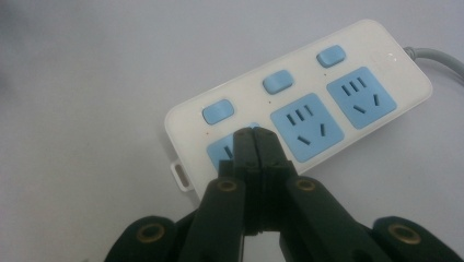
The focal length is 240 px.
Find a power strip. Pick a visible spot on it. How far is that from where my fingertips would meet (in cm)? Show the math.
Where the fingertips would meet: pixel (250, 144), depth ~ 11.2 cm
Power strip: pixel (331, 91), depth ~ 15.1 cm
Forward = object depth - fingertip depth = 15.1 - 11.2 = 3.9 cm
Right of the fingertips ~ 5.4 cm
Down from the fingertips ~ -3.2 cm
Straight-line distance = sqrt(forward**2 + right**2 + down**2) = sqrt(3.9**2 + 5.4**2 + (-3.2)**2) = 7.4 cm
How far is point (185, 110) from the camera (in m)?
0.14
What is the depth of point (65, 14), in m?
0.19
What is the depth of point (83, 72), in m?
0.18
